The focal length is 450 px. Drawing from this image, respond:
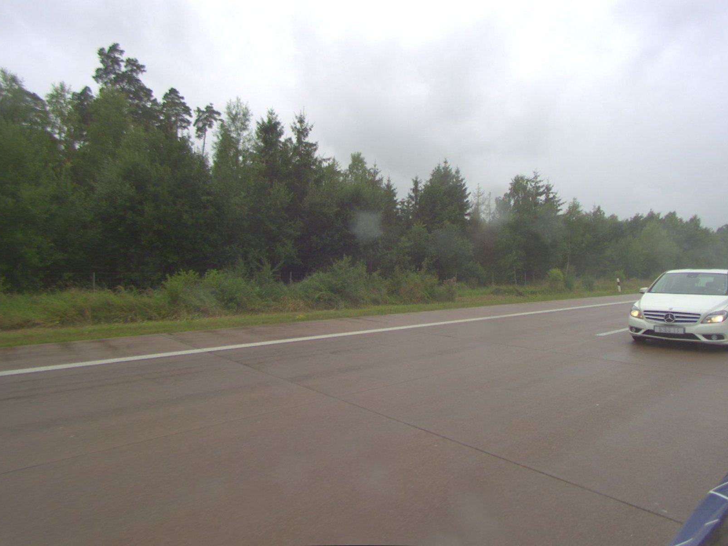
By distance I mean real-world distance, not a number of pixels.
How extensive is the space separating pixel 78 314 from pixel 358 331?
11.0m

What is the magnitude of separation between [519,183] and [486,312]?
117 ft

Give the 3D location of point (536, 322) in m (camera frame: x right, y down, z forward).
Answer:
(4.80, 1.33, 12.65)

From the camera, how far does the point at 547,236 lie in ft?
146

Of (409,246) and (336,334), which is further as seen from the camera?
(409,246)

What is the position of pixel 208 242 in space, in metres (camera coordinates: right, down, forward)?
(-9.41, -1.75, 27.23)

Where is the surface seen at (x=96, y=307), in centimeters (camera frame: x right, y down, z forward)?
(-967, 120, 1628)

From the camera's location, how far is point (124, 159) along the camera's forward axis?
23.9 metres

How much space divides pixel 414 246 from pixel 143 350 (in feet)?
119

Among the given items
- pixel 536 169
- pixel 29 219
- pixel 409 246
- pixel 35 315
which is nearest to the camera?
pixel 35 315

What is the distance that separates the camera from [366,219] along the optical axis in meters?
29.9

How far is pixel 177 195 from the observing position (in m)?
24.5

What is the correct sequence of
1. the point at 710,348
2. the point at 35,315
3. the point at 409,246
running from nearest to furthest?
the point at 710,348, the point at 35,315, the point at 409,246

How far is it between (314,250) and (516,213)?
25.8m

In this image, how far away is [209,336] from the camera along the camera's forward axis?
9.87m

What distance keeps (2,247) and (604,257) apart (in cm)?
6126

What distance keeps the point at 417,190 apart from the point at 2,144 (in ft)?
104

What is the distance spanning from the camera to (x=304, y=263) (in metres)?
29.0

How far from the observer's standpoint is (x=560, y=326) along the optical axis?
39.1ft

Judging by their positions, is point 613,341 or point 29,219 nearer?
point 613,341

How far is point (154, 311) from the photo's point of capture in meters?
17.3

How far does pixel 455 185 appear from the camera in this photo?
47.1 metres

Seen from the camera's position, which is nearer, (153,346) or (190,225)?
(153,346)
